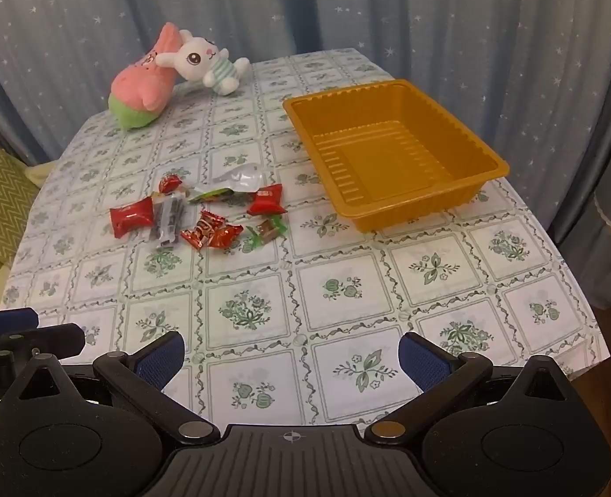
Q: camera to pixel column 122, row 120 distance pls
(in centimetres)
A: 58.7 centimetres
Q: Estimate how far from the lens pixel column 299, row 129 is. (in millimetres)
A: 412 millimetres
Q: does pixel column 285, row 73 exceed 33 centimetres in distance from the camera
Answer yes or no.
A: yes
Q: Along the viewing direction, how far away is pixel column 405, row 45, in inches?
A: 32.5 inches
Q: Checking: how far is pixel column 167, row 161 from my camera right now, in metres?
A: 0.520 metres
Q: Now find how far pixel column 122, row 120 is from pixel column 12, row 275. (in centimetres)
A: 39.1 centimetres
